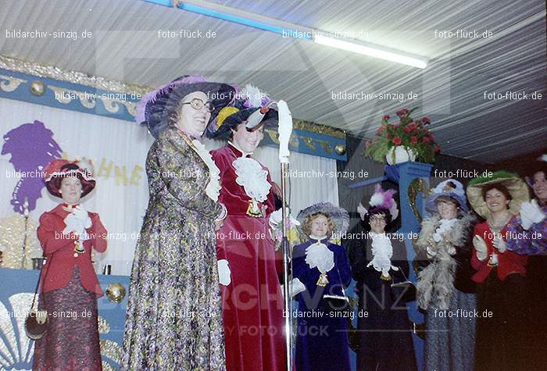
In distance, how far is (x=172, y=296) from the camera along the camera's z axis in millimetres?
2957

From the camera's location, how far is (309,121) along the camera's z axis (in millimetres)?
6406

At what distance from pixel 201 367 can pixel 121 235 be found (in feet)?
7.93

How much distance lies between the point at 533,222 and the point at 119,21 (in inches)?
136

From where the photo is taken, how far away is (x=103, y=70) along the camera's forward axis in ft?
16.9

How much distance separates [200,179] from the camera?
310cm

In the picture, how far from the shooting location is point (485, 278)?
408 centimetres

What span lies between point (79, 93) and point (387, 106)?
3.04m

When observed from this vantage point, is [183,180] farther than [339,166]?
No

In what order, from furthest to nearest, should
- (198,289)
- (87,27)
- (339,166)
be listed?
(339,166), (87,27), (198,289)

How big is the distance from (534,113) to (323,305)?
3516mm

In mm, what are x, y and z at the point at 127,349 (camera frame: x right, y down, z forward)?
(-726, 818, 2842)

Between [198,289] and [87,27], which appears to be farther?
[87,27]

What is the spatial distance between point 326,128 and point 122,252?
2765mm

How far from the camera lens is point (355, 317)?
17.6 feet

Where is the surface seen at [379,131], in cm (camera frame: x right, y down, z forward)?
(99, -50, 531)

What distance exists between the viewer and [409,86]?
557 centimetres

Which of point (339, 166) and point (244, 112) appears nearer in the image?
point (244, 112)

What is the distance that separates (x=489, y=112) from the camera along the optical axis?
602 cm

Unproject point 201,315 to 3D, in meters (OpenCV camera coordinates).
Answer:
(-0.38, 0.68, 3.00)

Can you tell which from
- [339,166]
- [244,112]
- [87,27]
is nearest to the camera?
[244,112]

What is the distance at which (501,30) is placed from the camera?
4.61 metres

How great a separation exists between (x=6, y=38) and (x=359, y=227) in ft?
12.9
